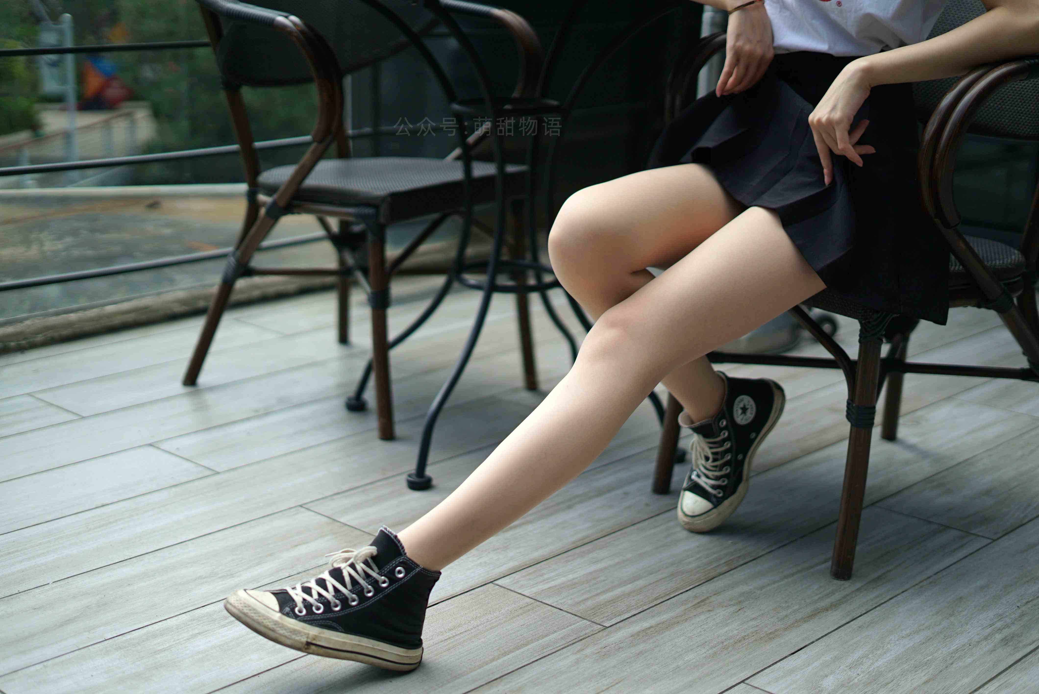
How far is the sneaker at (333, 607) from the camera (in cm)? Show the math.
Opposite edges: (224, 602), (428, 600)
Real span across the line of sight ≈ 24.3 cm
Apparent span = √((428 - 224)² + (602 - 600)²) = 204 px
Focal length ≈ 1440 px
Distance = focal length · real span / apparent span = 1440 · 24.3 / 204 = 171.5 cm
